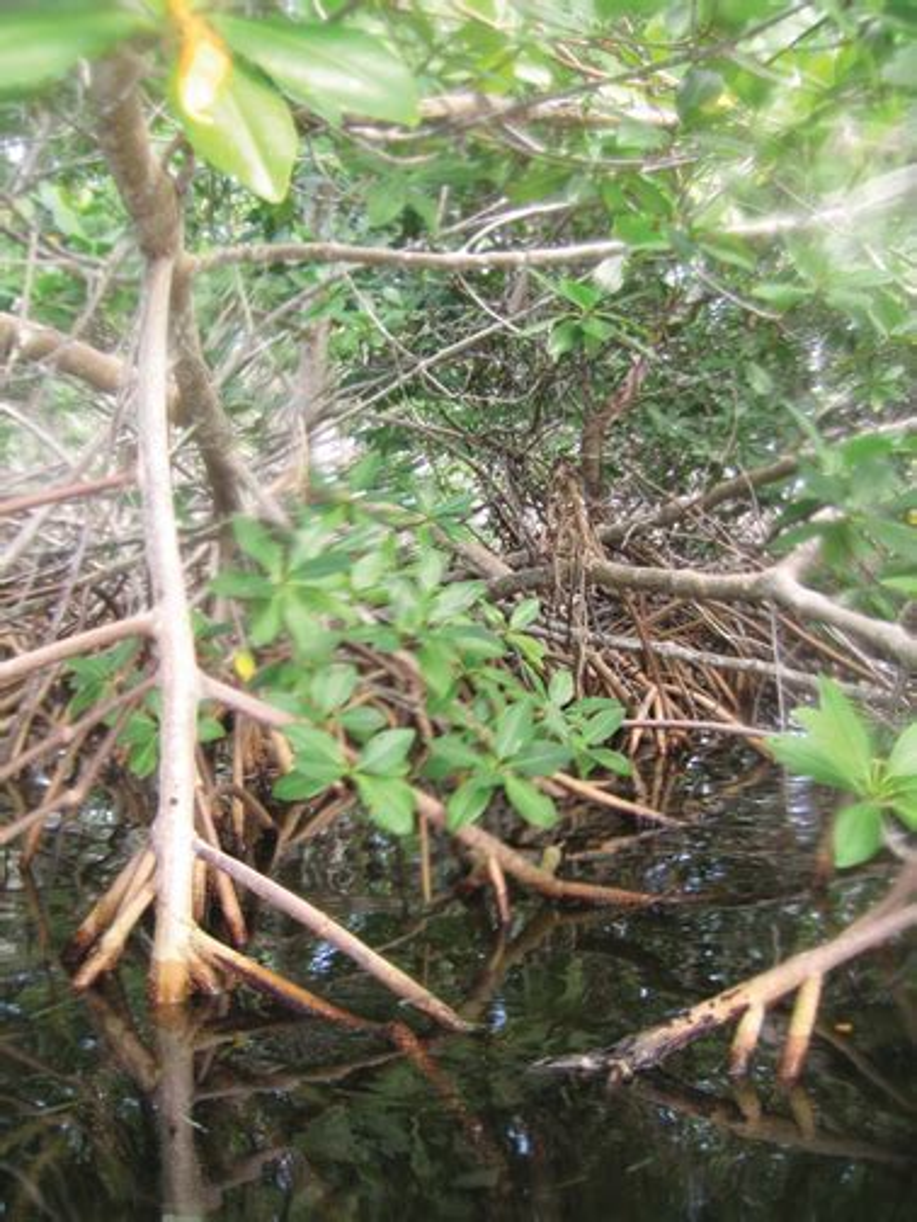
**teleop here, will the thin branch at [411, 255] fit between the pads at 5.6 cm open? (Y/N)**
Y

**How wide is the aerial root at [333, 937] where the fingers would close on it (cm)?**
3.1 cm

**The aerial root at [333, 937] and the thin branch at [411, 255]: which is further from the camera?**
the thin branch

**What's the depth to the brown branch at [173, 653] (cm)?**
226.9 cm

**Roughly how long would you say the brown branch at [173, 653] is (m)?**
1.114 m

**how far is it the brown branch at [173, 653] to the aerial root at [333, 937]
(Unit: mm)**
489 mm

